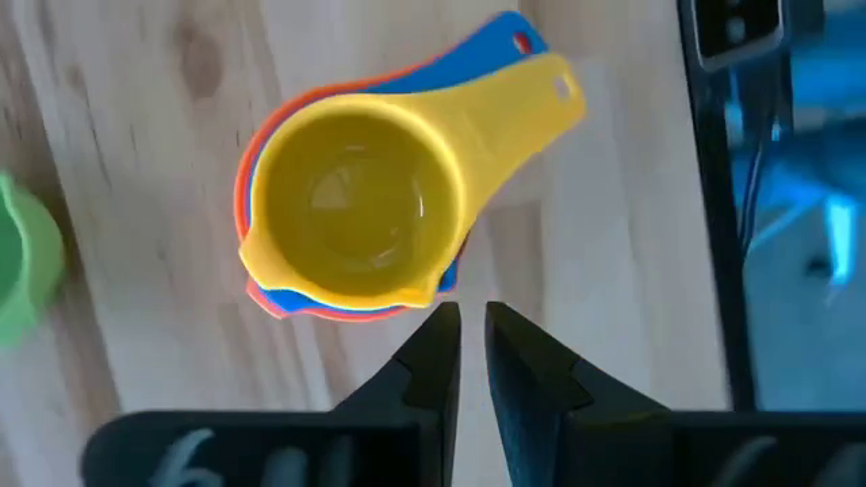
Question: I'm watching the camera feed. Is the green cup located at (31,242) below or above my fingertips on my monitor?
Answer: above

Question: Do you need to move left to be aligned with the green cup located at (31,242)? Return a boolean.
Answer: true

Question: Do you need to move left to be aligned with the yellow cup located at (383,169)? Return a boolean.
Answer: true

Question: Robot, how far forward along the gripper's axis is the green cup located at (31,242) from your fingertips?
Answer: about 5.0 cm

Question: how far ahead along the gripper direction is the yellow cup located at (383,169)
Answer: about 7.2 cm

